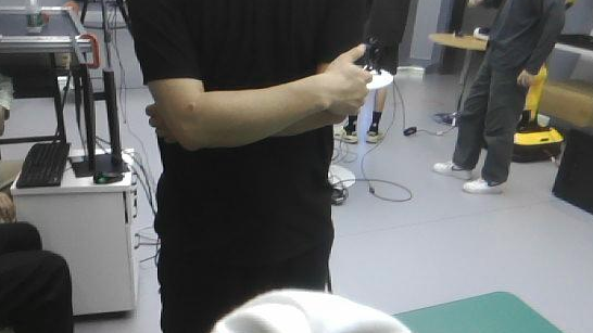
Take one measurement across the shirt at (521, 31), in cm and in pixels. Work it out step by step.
Actual span ~ 42.2 cm
Opposite edges: (491, 31), (560, 31)
Apparent span = 560 - 491 = 69 px
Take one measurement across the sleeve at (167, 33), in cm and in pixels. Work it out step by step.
Actual span ~ 9.8 cm
Opposite edges: (133, 39), (189, 30)
Apparent span = sqrt((189 - 133)**2 + (39 - 30)**2) = 57 px
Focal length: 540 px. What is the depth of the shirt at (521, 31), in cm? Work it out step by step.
Distance from the camera = focal length * actual span / apparent span = 540 * 42.2 / 69 = 330.3 cm
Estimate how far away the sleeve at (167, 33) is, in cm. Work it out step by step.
Distance from the camera = focal length * actual span / apparent span = 540 * 9.8 / 57 = 92.8 cm
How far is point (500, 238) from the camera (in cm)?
315.6
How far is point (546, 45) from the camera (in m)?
3.30
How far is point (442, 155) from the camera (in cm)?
442.5
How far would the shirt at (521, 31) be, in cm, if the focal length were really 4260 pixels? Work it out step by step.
Distance from the camera = focal length * actual span / apparent span = 4260 * 42.2 / 69 = 2605.4 cm
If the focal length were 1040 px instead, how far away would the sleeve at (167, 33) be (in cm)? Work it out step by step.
Distance from the camera = focal length * actual span / apparent span = 1040 * 9.8 / 57 = 178.8 cm
